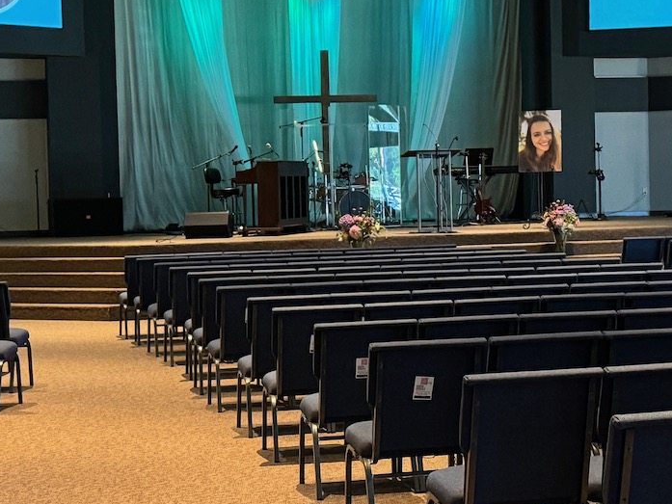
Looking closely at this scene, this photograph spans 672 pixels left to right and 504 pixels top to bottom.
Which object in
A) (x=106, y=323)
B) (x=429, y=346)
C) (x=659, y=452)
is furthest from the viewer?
(x=106, y=323)

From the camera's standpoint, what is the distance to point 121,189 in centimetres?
1859

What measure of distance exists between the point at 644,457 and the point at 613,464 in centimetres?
7

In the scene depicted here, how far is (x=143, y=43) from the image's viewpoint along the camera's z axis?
19.1m

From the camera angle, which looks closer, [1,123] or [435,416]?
[435,416]

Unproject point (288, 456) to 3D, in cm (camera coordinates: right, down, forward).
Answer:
(-22, 97, 628)

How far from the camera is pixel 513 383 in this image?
365 centimetres

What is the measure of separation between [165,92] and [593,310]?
14.4 metres

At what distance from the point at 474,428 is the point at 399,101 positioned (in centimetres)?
1707

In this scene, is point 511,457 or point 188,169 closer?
point 511,457

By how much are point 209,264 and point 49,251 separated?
19.1ft

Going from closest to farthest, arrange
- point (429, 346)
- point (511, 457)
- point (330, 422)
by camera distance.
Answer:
point (511, 457), point (429, 346), point (330, 422)

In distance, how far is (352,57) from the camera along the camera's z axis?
2052 cm

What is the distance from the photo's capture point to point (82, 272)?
14.2 meters

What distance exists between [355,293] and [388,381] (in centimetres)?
232

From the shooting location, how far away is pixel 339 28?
804 inches

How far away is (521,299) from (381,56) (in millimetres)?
15052

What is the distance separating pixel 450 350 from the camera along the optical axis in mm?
4420

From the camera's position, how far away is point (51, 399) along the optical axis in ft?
27.0

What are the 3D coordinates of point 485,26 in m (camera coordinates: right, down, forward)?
(2.31, -3.50, 20.05)

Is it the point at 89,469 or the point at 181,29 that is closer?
the point at 89,469

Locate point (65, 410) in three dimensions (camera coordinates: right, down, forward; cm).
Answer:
(-159, 93, 781)

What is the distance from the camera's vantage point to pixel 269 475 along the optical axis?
5835mm
